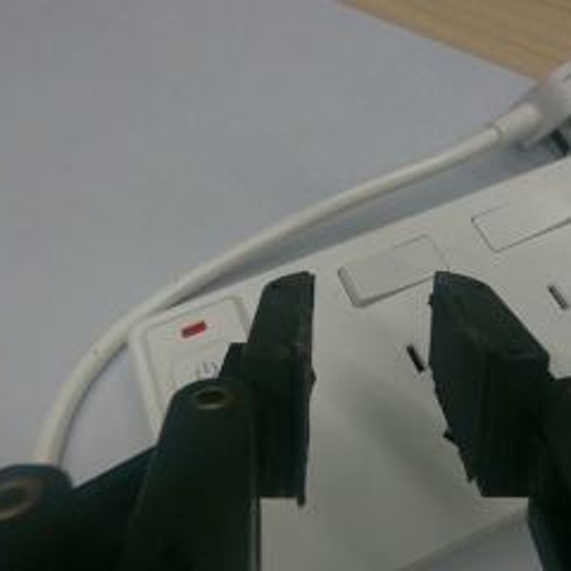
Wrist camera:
Suppose the plug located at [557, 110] and the power switch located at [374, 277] trade spots. Would the plug then be the one farther right in the image?
No.
If the power switch is tapped gently on its right side as the camera sees it, so it shifts a bit, are the plug and the power switch further apart or closer together afterwards?
Further apart.
Calling sorted(objects, key=lambda o: o.y) on pixel coordinates with y pointing down, which is first, the plug or the power switch?
The plug.
